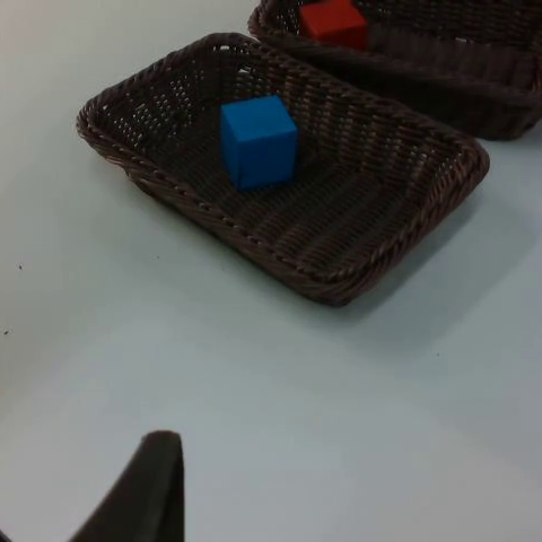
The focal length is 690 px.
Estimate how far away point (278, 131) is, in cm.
53.5
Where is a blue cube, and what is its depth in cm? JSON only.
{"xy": [260, 134], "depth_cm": 53.3}
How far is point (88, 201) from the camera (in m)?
0.592
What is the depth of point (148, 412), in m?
0.451
